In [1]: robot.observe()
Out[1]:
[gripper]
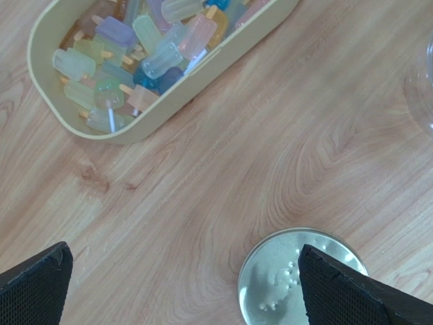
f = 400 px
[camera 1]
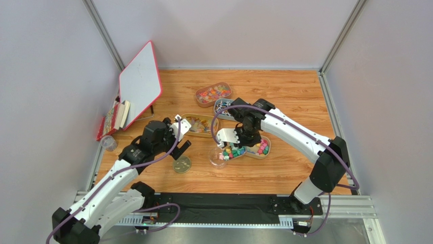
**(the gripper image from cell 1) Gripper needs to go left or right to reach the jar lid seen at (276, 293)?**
It's right for the jar lid seen at (276, 293).

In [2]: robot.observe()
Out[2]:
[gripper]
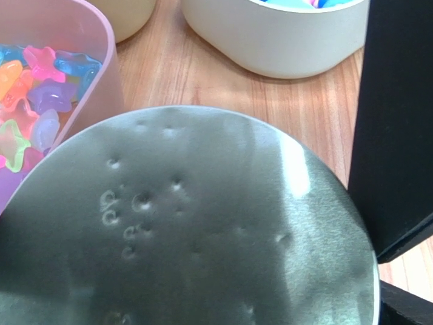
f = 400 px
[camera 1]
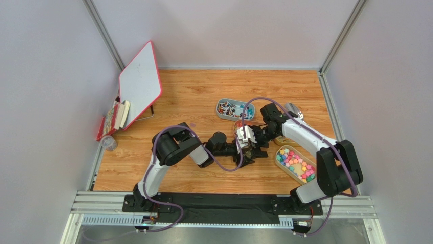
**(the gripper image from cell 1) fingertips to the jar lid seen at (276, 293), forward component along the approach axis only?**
Around 37 mm forward.

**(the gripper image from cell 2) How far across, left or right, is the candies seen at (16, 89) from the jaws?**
Roughly 76 mm left.

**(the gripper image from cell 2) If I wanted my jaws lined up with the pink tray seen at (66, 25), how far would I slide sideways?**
54 mm left, more or less.

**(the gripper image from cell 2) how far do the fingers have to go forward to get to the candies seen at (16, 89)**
Roughly 70 mm.

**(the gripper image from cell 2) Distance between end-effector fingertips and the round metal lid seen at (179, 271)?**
About 75 mm from the round metal lid seen at (179, 271).

